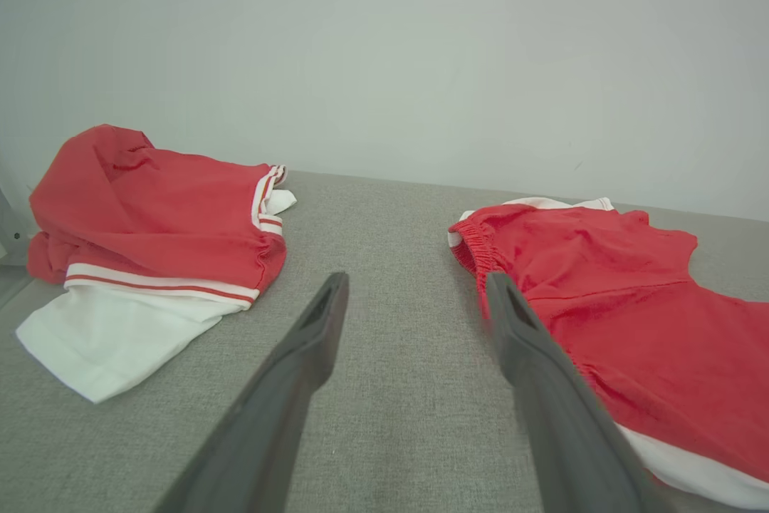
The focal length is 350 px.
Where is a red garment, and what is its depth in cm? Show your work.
Location: (155, 223)
Edge pixels: (31, 198), (280, 228)
Size in pixels = sqrt((280 - 31)^2 + (228 - 198)^2) = 251 px
Physical size: about 19.1 cm
Depth = focal length * physical size / size in pixels = 350 * 19.1 / 251 = 26.6 cm
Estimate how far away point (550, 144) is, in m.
0.614
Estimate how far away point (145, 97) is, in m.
0.544
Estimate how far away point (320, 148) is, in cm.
60.1
